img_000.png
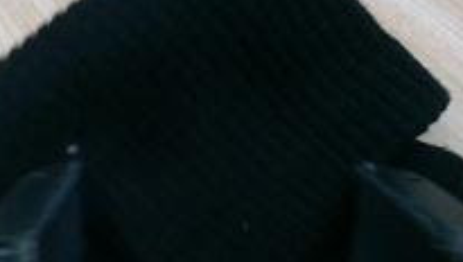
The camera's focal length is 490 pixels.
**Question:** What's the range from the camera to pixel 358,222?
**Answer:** 9.1 cm

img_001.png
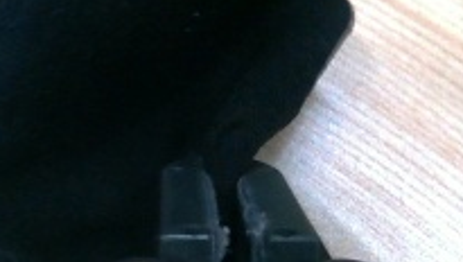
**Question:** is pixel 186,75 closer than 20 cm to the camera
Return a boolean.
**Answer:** true

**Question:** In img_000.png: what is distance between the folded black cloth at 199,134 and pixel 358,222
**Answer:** 3.3 cm

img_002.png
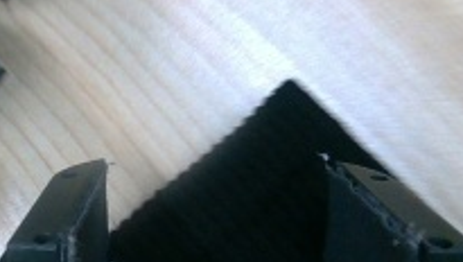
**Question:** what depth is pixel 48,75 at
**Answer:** 13.4 cm

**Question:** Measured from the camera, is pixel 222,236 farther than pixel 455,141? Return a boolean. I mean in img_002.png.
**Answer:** false

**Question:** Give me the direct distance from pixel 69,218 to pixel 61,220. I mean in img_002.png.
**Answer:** 0.1 cm

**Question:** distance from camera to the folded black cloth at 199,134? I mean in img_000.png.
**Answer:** 9.2 cm

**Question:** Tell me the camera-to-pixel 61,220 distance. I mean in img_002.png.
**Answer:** 7.2 cm

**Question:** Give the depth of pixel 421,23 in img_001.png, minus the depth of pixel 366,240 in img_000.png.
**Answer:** 4.8 cm

